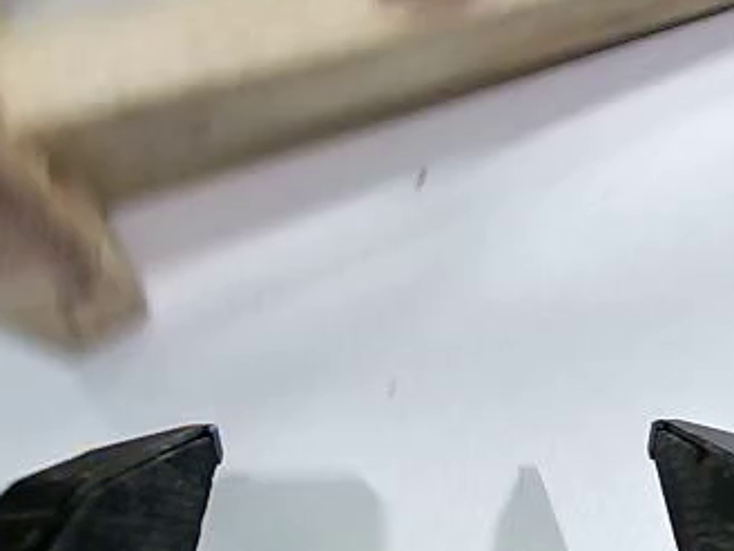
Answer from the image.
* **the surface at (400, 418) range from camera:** 0.143 m.
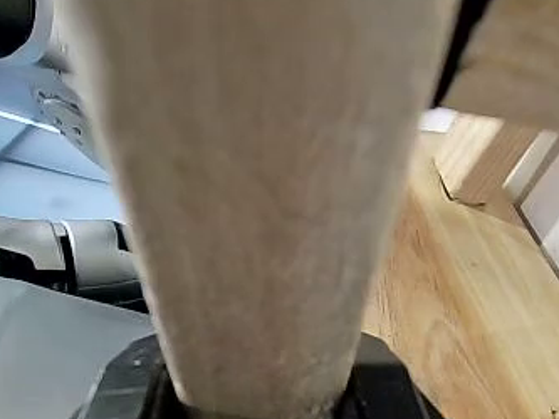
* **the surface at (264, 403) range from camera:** 0.063 m.
